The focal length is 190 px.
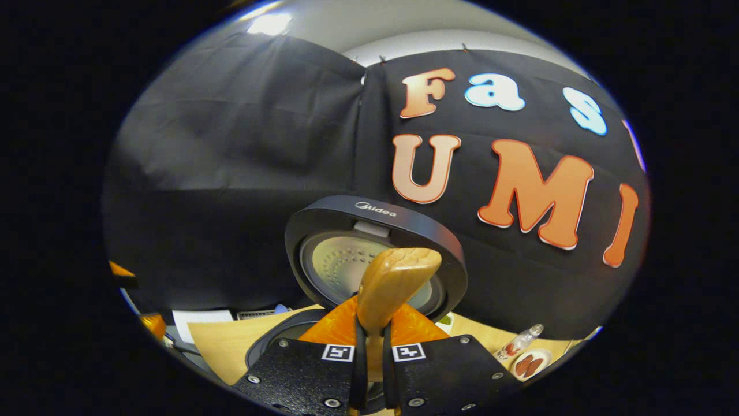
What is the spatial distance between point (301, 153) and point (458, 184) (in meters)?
0.685

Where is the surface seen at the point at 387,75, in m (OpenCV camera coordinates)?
(0.085, -0.794, 0.705)

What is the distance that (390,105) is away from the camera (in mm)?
722

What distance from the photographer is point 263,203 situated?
2.358 ft

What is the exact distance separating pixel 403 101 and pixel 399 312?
2.777 ft

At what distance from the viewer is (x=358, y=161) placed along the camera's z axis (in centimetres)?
79.6

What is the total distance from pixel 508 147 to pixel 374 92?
67.4 centimetres

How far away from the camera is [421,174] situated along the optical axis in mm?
642

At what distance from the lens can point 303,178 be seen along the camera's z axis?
0.820 meters

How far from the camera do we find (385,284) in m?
0.076

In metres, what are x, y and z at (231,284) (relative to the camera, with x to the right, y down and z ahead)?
(-0.698, 0.413, 0.667)

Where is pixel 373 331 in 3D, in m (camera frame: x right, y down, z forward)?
(0.002, 0.081, 0.090)

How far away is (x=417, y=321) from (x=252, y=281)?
967 mm

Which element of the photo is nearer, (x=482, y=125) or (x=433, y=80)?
(x=482, y=125)

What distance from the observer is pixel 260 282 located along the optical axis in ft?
2.553

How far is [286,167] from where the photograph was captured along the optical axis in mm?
768

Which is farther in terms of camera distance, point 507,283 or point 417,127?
point 417,127

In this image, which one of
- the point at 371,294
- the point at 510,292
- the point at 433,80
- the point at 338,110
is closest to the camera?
the point at 371,294

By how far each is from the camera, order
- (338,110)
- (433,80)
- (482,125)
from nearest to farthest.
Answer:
(482,125), (433,80), (338,110)

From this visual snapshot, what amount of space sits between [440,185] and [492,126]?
304mm

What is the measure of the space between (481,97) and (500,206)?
444mm

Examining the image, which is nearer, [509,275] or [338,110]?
[509,275]

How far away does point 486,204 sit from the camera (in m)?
0.488
